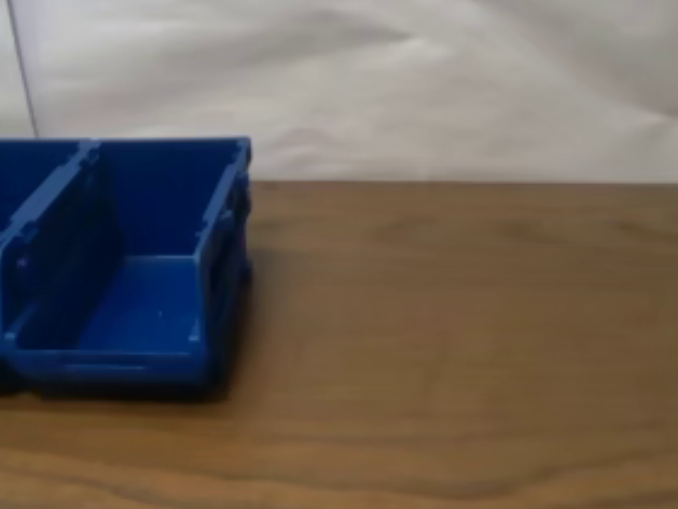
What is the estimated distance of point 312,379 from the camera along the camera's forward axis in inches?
15.75

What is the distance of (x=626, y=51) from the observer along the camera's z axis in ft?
1.806

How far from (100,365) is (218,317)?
6.2 cm

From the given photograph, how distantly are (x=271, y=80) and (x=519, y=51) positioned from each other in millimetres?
175

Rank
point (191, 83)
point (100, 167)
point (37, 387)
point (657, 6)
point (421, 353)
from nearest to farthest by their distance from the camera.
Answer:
point (37, 387), point (421, 353), point (100, 167), point (657, 6), point (191, 83)

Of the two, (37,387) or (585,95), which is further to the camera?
(585,95)

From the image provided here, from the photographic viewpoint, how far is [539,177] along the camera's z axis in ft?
1.956

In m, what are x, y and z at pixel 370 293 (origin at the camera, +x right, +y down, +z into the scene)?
(0.018, 0.023, 0.473)

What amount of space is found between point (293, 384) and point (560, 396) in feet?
0.431

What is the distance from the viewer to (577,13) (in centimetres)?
54.0

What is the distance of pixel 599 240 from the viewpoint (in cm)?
52.9

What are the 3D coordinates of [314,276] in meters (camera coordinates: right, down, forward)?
(-0.015, 0.014, 0.491)

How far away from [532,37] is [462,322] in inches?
8.73

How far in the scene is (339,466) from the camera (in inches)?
13.54

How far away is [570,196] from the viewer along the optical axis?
58.5cm

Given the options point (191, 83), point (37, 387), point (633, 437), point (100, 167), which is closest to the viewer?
point (633, 437)

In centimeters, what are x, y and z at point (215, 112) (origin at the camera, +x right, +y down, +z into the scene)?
(-9.2, -10.5, 58.7)

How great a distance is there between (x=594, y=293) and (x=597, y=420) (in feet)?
0.387

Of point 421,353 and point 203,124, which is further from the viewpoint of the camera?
point 203,124

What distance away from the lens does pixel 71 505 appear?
324 millimetres

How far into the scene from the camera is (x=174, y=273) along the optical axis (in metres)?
0.485

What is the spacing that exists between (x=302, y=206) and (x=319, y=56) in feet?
0.349
